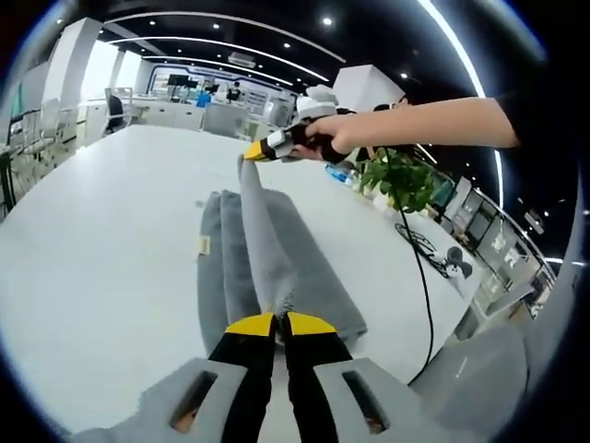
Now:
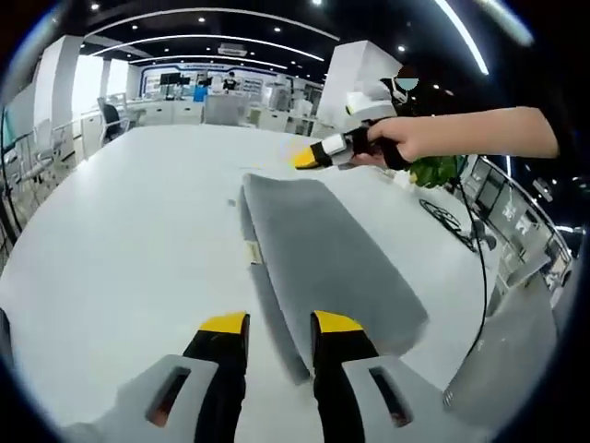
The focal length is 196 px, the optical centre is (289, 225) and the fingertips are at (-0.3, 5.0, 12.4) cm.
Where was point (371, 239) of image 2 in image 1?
[322, 251]
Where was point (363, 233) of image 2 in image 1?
[316, 245]
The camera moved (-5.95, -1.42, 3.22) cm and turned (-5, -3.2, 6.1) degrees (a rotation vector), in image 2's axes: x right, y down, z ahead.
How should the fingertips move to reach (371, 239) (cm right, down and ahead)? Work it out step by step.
Same point in image 1: (322, 251)
Lens distortion: too large to triangulate
Depth ≈ 31.4 cm
Right of the camera ≈ 14.1 cm
Down from the camera ≈ 2.5 cm
Offset = (right, down, depth) - fingertips = (14.1, 2.5, 31.4) - (-0.3, 5.0, 12.4) = (14.4, -2.5, 19.0) cm
Would the fingertips close on that exact spot? no
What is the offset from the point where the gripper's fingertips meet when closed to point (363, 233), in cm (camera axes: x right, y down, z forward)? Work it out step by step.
Same point in image 1: (316, 245)
Lens distortion: too large to triangulate
Depth ≈ 32.6 cm
Right of the camera ≈ 13.0 cm
Down from the camera ≈ 1.4 cm
Offset = (right, down, depth) - fingertips = (13.0, 1.4, 32.6) - (-0.3, 5.0, 12.4) = (13.3, -3.6, 20.2) cm
Would the fingertips close on that exact spot? no
